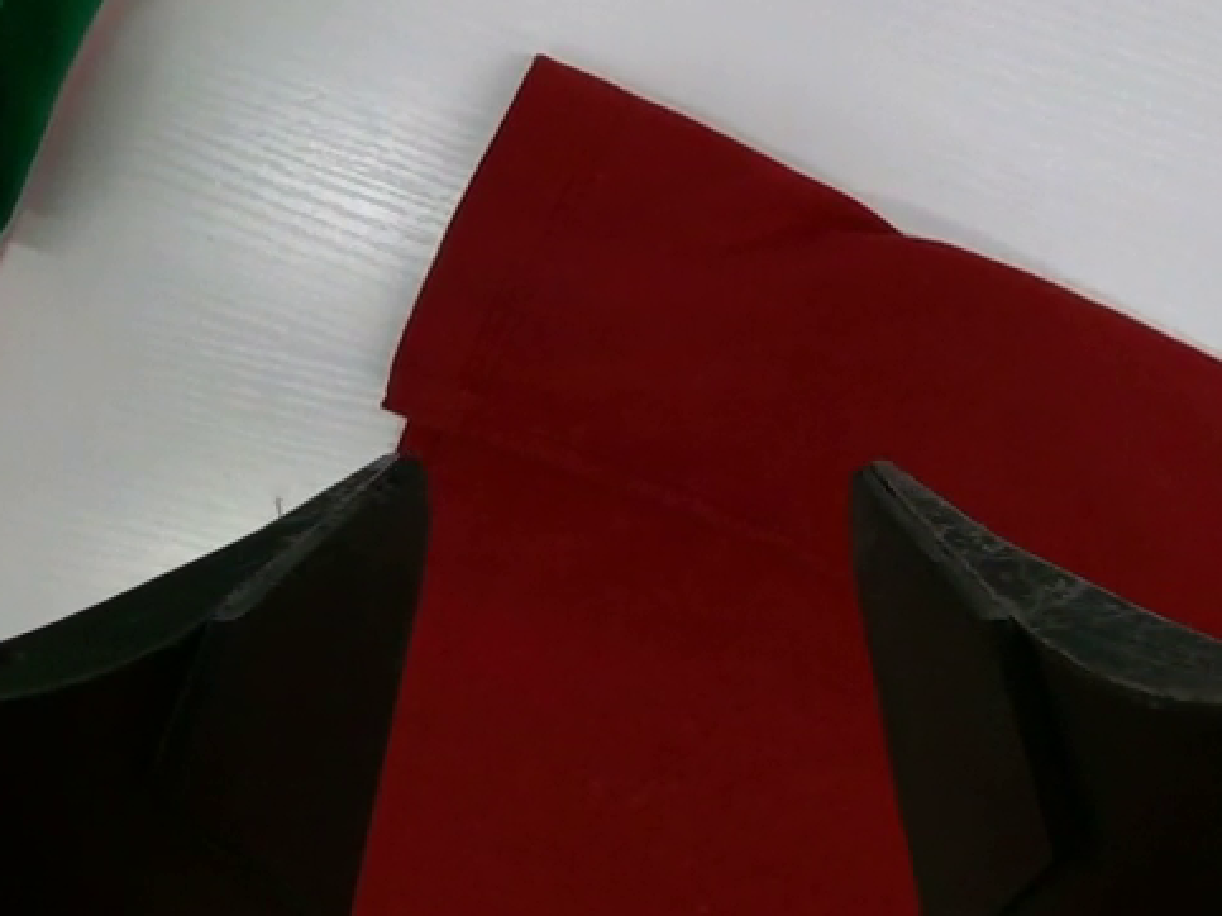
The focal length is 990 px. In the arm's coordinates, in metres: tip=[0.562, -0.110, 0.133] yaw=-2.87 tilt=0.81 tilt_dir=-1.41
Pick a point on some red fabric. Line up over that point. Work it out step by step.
Red fabric: at (661, 347)
Spot straight below the gripper: (610, 392)
Gap right in the image ≈ 0.013 m
Gap up in the image ≈ 0.011 m
Image right, in the arm's axes = (cos(yaw), sin(yaw)) = (cos(-2.87), sin(-2.87)) = (-0.963, -0.268)
Image up, in the arm's axes = (-sin(yaw), cos(yaw)) = (0.268, -0.963)
Move = gap right × image right + gap up × image up = 0.013 × (-0.963, -0.268) + 0.011 × (0.268, -0.963) = (-0.010, -0.014) m
New position = tip + move = (0.562, -0.110) + (-0.010, -0.014) = (0.552, -0.124) m
Distance to move = √((-0.010)² + (-0.014)²) = 0.017 m
Lined up before moving (within 0.02 m)? 0.017 < 0.02, so yes
